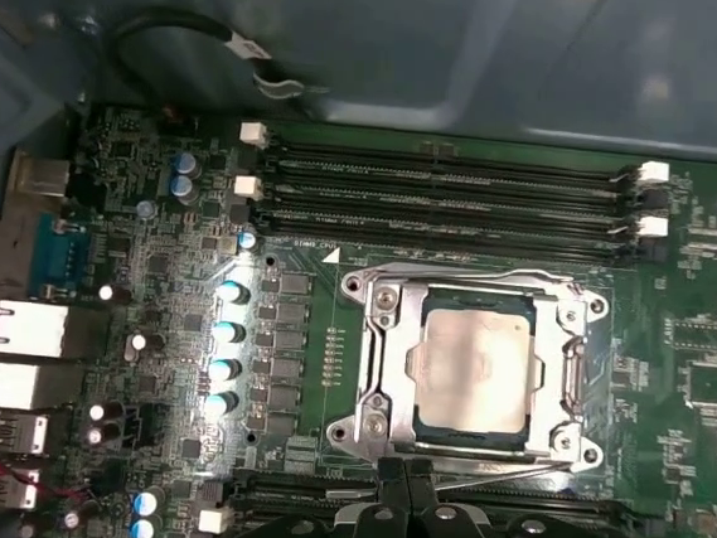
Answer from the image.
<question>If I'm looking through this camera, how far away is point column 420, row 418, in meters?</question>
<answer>0.177 meters.</answer>
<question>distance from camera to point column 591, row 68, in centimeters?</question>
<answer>15.0 centimeters.</answer>
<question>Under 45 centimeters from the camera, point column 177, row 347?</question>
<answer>Yes.</answer>
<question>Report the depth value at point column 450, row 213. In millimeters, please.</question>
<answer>192 millimeters.</answer>
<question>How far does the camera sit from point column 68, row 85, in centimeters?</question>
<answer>15.3 centimeters.</answer>
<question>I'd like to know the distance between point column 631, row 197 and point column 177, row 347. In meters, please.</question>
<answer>0.179 meters.</answer>
